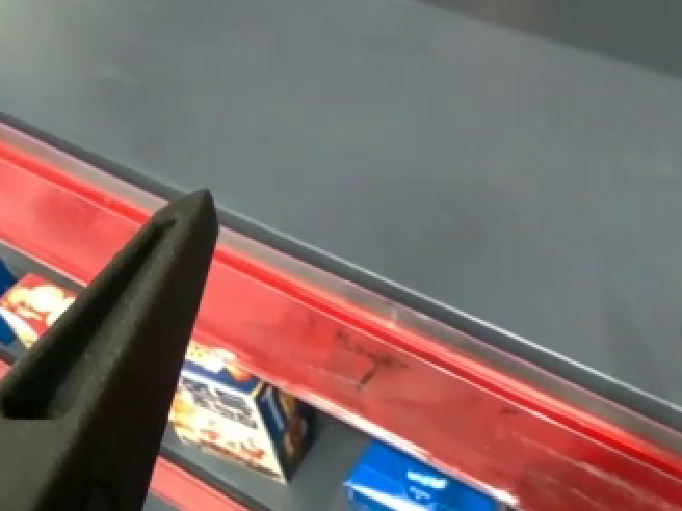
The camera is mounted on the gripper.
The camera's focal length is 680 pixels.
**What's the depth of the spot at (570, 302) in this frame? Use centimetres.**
15.2 centimetres or so.

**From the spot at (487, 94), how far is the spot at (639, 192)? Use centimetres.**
It's about 5.0 centimetres.

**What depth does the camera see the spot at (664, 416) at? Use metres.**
The spot at (664, 416) sits about 0.137 metres away.

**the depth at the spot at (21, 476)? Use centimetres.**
Looks like 7.2 centimetres.

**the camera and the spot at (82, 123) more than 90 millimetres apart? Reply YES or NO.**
YES

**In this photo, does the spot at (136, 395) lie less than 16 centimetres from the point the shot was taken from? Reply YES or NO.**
YES

